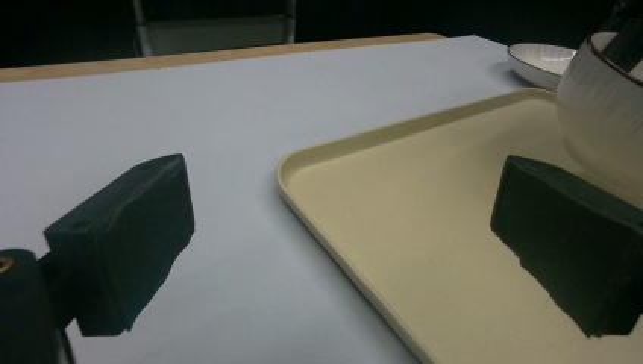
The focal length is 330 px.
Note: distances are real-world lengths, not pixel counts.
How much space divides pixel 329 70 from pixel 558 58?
36.2 cm

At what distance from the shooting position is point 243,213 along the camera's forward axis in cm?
20.7

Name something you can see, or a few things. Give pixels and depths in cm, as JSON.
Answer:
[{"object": "tray", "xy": [395, 220], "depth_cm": 21.0}]

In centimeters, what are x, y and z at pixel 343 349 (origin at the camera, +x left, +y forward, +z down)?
(-1.0, 14.5, 7.4)

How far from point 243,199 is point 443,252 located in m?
0.129

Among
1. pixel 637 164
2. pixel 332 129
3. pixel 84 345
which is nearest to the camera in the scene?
pixel 84 345

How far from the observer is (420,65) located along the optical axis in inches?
18.60

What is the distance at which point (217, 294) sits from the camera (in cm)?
16.1

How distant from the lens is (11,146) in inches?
9.24

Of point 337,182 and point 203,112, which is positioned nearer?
point 337,182

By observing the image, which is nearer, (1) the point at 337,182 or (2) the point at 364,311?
(2) the point at 364,311

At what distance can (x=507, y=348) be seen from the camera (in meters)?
0.151

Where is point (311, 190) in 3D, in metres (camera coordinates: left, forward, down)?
(0.007, 0.226, 0.005)

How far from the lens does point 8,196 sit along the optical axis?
196 mm

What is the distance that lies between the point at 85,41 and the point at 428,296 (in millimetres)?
1708

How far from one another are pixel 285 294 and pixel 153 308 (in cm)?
6.1

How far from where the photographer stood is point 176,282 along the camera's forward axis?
16.3 cm

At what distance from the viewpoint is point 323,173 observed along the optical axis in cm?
24.1
